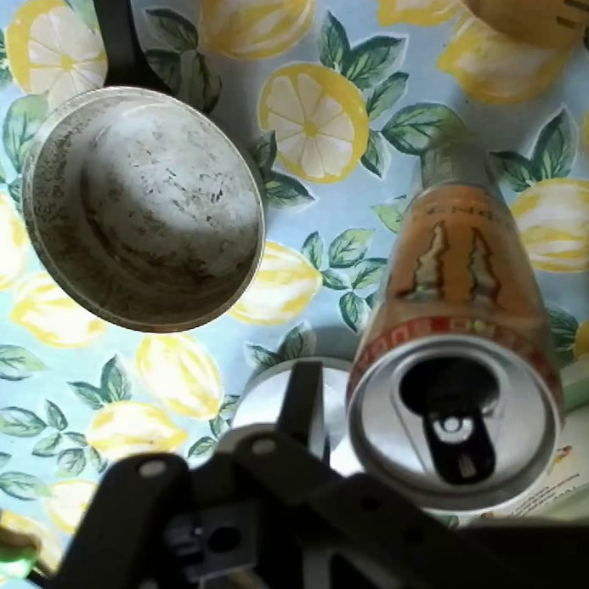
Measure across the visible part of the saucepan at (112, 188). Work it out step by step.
True size ~ 14.7 cm
Edge pixels: (34, 246), (208, 118)
Apparent size = sqrt((208 - 34)**2 + (246 - 118)**2) = 216 px
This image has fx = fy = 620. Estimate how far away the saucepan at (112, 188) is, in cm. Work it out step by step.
Depth = focal length * true size / apparent size = 620 * 14.7 / 216 = 42.2 cm
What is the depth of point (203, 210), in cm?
45.8
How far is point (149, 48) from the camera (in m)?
0.421
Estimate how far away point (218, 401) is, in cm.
52.4
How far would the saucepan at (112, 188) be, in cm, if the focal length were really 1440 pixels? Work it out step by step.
Depth = focal length * true size / apparent size = 1440 * 14.7 / 216 = 98.0 cm
